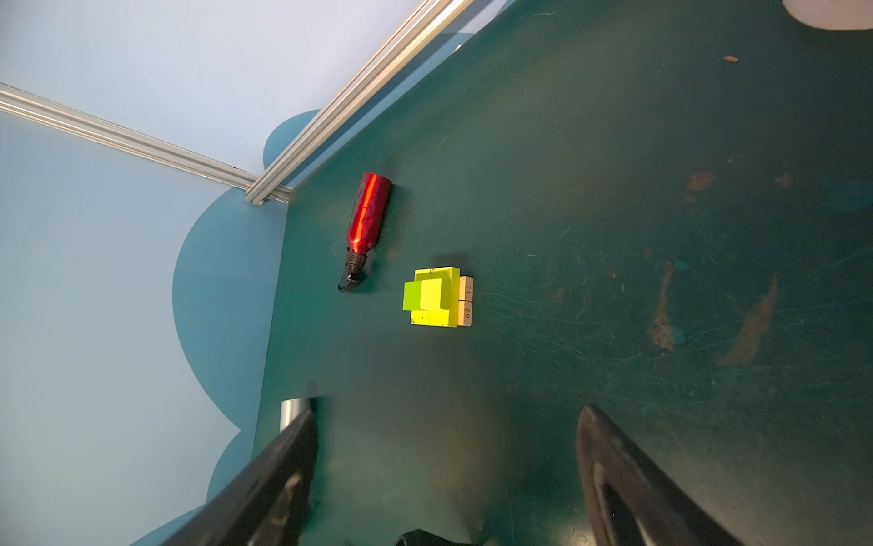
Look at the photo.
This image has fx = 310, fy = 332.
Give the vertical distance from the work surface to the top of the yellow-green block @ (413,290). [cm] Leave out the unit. 4.4
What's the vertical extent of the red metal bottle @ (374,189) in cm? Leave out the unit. 4.4
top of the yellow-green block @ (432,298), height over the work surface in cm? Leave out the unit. 4.4
